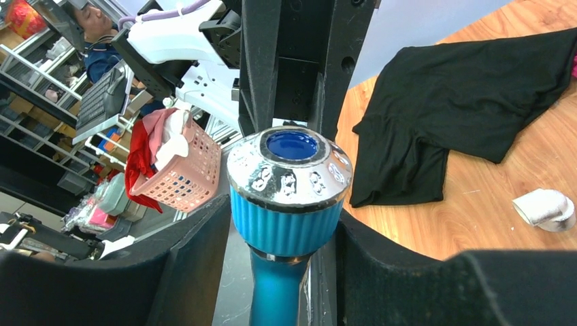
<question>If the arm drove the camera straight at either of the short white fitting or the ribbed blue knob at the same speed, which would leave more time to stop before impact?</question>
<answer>the short white fitting</answer>
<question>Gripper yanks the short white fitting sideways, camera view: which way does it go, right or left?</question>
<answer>left</answer>
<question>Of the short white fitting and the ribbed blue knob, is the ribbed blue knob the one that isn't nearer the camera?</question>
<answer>no</answer>
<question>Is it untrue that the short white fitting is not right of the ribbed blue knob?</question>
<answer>yes</answer>
